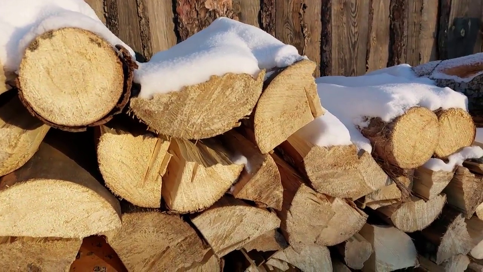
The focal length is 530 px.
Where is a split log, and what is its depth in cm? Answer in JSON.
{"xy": [201, 107], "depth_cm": 93.3}
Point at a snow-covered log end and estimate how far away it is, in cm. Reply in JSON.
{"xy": [74, 78], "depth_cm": 84.9}
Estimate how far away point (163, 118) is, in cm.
92.1
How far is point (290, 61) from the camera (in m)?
1.004
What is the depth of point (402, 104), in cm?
117.2
